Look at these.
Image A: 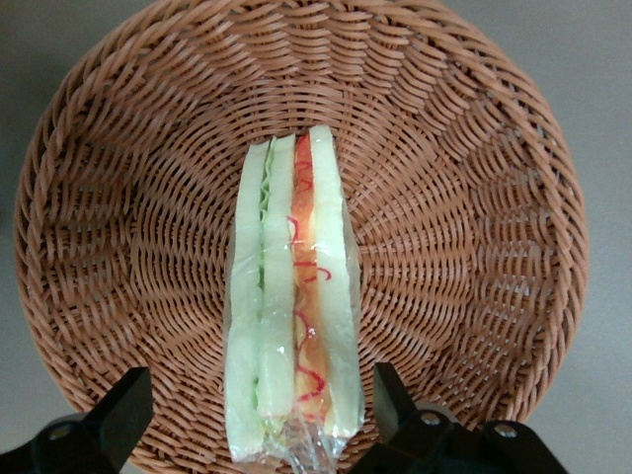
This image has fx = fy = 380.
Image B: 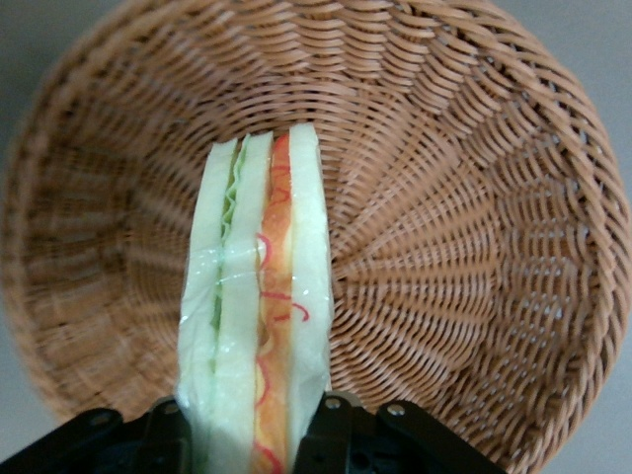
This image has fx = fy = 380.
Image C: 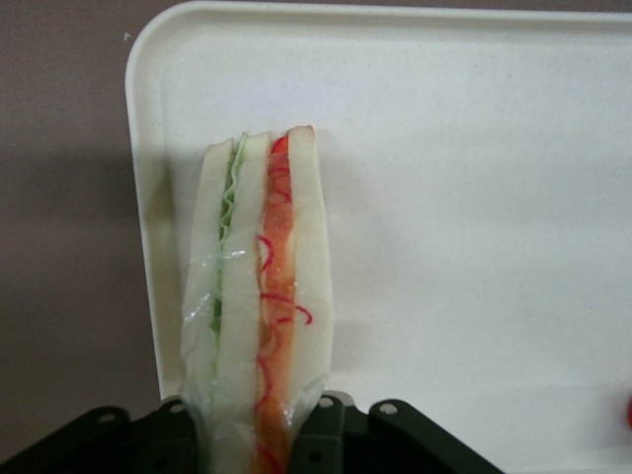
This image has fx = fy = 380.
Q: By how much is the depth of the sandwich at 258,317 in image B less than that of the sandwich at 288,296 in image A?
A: 3.6 cm
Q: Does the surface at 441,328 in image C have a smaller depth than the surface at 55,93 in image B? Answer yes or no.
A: no
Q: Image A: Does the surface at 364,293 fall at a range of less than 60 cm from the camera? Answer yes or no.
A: yes
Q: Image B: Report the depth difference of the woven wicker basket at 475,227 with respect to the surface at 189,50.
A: 3.8 cm
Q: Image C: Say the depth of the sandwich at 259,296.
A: 11.3 cm
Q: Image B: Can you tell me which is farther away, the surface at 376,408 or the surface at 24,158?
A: the surface at 376,408
